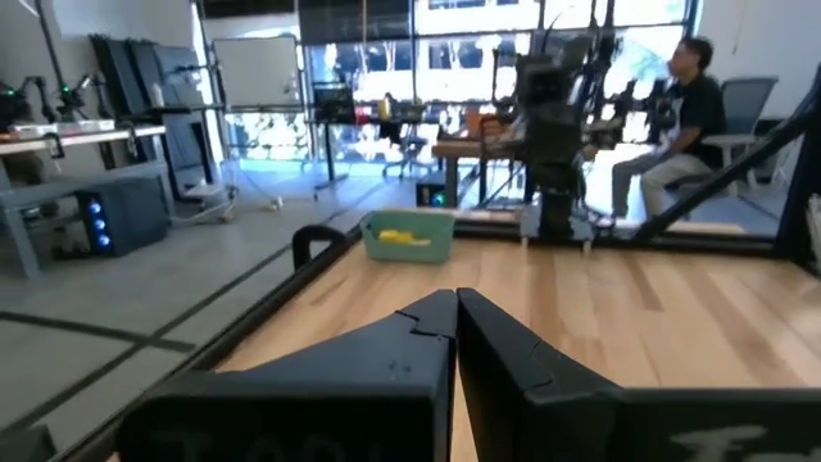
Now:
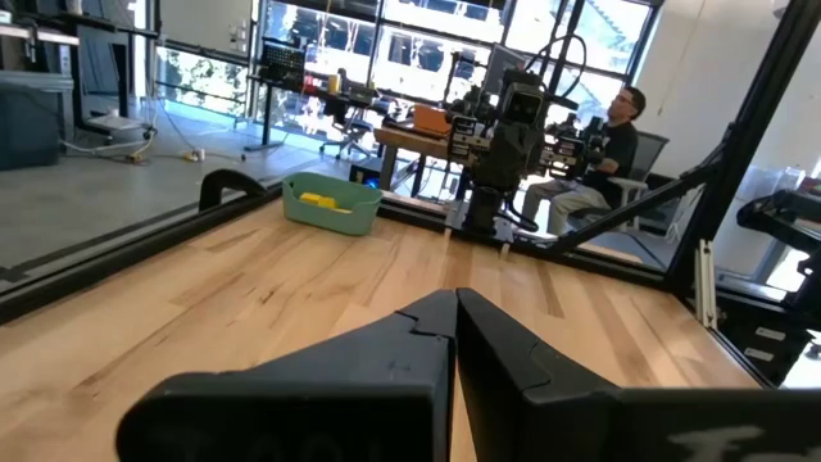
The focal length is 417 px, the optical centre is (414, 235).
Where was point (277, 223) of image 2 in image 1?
[364, 265]
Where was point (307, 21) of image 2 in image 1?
[347, 54]
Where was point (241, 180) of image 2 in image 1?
[325, 231]
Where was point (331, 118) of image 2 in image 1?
[387, 140]
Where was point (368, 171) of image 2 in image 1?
[433, 186]
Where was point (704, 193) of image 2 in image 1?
[804, 144]
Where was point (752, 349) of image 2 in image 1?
out of view
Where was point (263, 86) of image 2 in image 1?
[320, 126]
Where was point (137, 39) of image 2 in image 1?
[209, 113]
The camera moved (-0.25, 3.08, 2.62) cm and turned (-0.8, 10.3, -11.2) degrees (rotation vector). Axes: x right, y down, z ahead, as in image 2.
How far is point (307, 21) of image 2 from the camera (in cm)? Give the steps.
In image 1: (347, 54)
Lens distortion: small
Corrected for the turn = (347, 54) rotated by (0.8, -10.3, 11.2) degrees = (306, 22)
Shift in x = 306 − 307 = -1 px, too small to triangulate
Depth by eye ≈ 421.7 cm
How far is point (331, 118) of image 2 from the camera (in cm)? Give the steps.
In image 1: (387, 140)
Lens distortion: small
Corrected for the turn = (387, 140) rotated by (0.8, -10.3, 11.2) degrees = (331, 121)
Shift in y = 121 − 118 = 3 px, too small to triangulate
Depth by eye ≈ 438.5 cm
